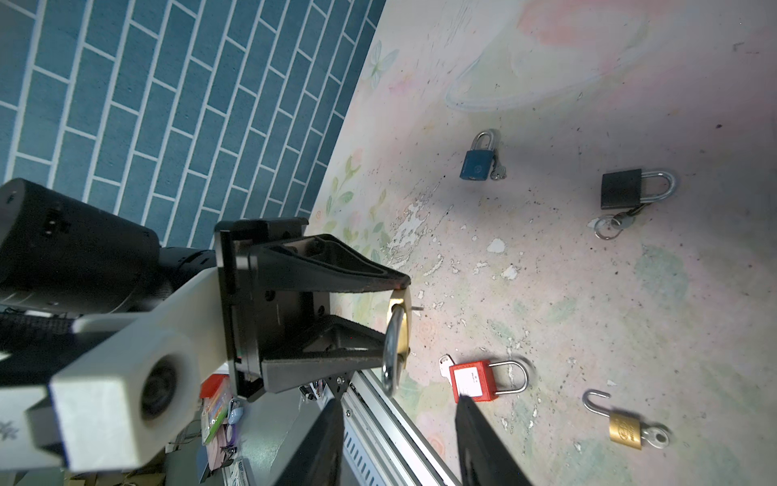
Q1. If a robot misplaced the red padlock located at (470, 377) onto the brass padlock located at (627, 431)'s location, which direction in the image fixes it, right or left?
A1. Left

Q2. From the camera's view, which side of the red padlock located at (470, 377) faces away from the brass padlock located at (627, 431), right or left, so a sideways reach there won't hit the brass padlock located at (627, 431)?
A2. Left

